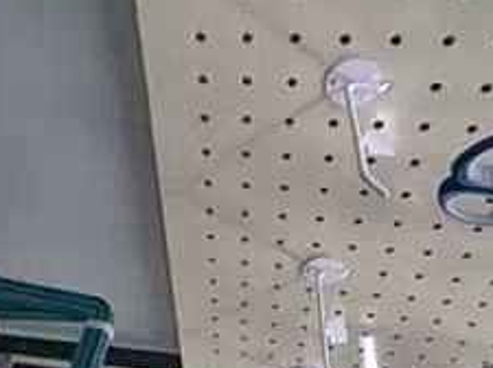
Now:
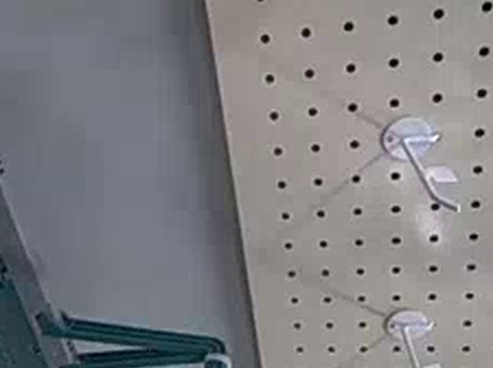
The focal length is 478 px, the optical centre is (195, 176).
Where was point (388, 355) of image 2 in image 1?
[300, 295]
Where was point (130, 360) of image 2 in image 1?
[6, 310]
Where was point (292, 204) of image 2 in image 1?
[215, 141]
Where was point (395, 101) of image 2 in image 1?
[346, 38]
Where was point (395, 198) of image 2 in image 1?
[329, 146]
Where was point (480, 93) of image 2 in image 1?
[447, 40]
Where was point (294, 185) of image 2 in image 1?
[219, 120]
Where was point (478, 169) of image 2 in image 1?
[426, 127]
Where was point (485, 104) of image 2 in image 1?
[449, 54]
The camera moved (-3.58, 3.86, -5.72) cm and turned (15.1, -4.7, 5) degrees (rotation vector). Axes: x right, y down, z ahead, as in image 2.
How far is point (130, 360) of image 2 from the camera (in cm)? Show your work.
Same point in image 1: (6, 310)
Lens distortion: small
With the camera's turn undone = (6, 310) rotated by (-15.1, 4.7, -5) degrees = (49, 470)
Shift in y = 470 - 360 = 110 px
Pixels from centre = 470 - 176 = 294 px
Depth = (focal length × move down - pixels from centre × move ahead) / shift = (478 × 3.86 - 294 × (-5.72)) / 110 = (1845.08 - (-1681.68)) / 110 = 3526.76 / 110 = 32.1 cm
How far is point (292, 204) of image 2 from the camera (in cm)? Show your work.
Same point in image 1: (215, 141)
Lens distortion: small
With the camera's turn undone = (215, 141) rotated by (-15.1, 4.7, -5) degrees = (258, 265)
Shift in y = 265 - 204 = 61 px
Pixels from centre = 265 - 176 = 89 px
Depth = (focal length × move down - pixels from centre × move ahead) / shift = (478 × 3.86 - 89 × (-5.72)) / 61 = (1845.08 - (-509.08)) / 61 = 2354.16 / 61 = 38.6 cm
